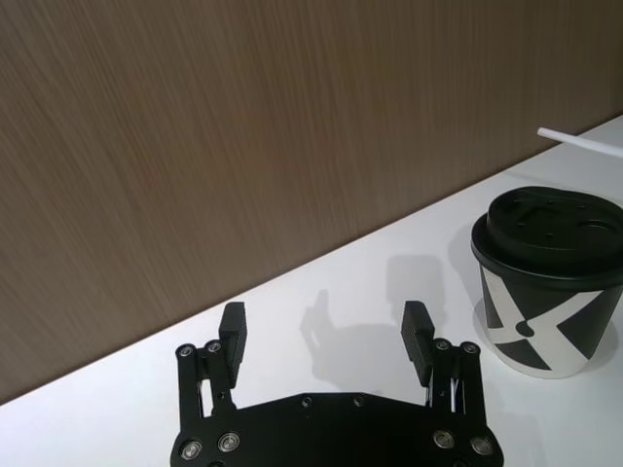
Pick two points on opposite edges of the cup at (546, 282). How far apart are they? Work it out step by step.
Real span ≈ 12.5 cm
Edge pixels: (546, 187), (546, 377)
Apparent span = 377 - 187 = 190 px
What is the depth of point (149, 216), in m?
0.339
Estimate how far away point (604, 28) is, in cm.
51.1
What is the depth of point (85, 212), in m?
0.314
